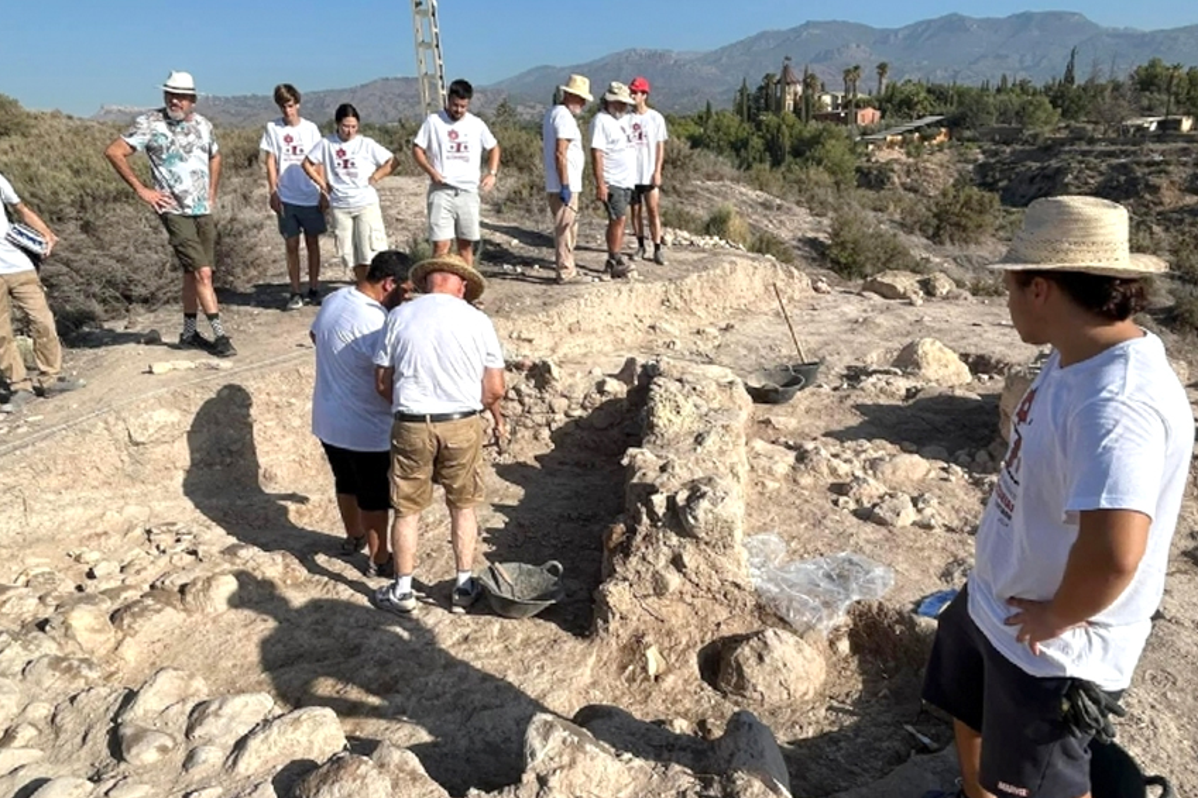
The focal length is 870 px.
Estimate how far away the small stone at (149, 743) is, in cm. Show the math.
Edge pixels: (115, 744), (176, 744)
Actual size ≈ 19.1 cm
Apparent size = 176 − 115 = 61 px
Distance = focal length × actual size ÷ apparent size = 870 × 19.1 ÷ 61 = 272.4 cm
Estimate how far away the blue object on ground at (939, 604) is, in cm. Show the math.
Edge pixels: (914, 612), (958, 590)
Actual size ≈ 22.1 cm
Apparent size = √((958 − 914)² + (612 − 590)²) = 49 px
Distance = focal length × actual size ÷ apparent size = 870 × 22.1 ÷ 49 = 392.4 cm
